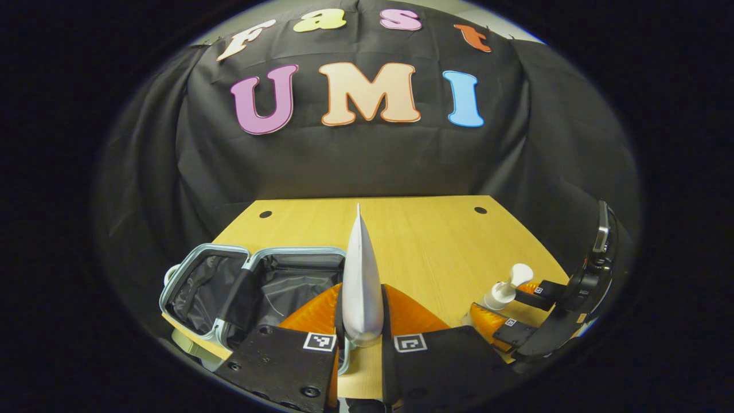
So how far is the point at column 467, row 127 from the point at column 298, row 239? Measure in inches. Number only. 29.2
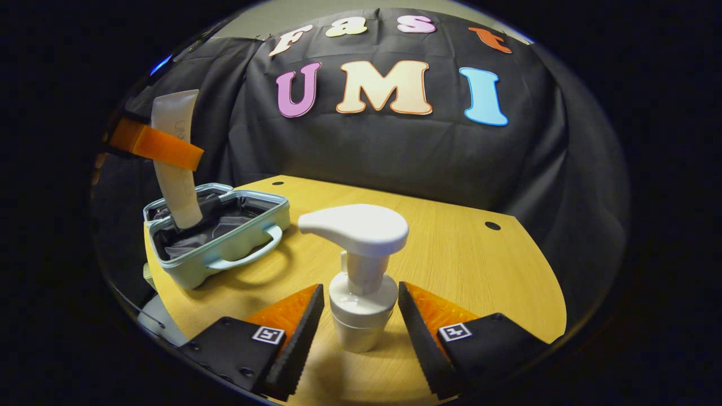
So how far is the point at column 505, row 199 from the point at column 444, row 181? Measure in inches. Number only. 12.2
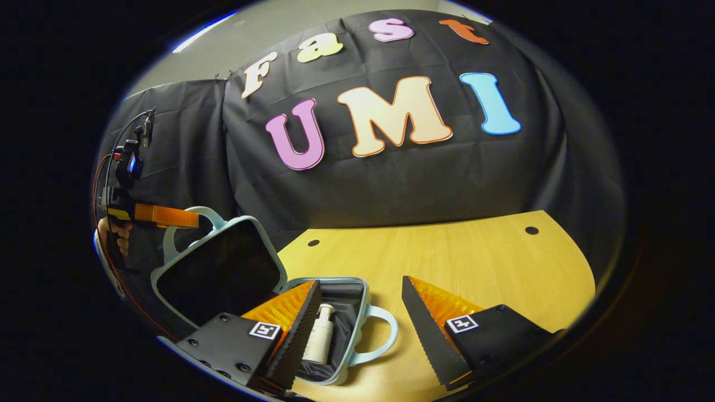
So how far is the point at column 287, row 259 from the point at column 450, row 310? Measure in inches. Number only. 27.7
